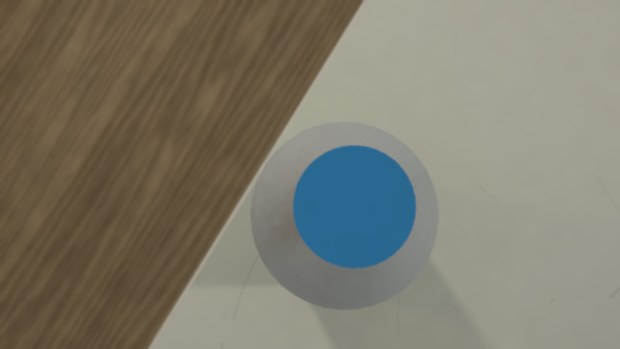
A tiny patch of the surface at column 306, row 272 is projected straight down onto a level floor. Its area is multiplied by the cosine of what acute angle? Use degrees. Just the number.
65
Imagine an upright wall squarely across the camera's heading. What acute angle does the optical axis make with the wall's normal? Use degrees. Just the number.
85
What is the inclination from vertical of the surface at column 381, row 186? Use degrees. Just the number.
90
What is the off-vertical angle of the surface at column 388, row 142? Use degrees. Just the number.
25
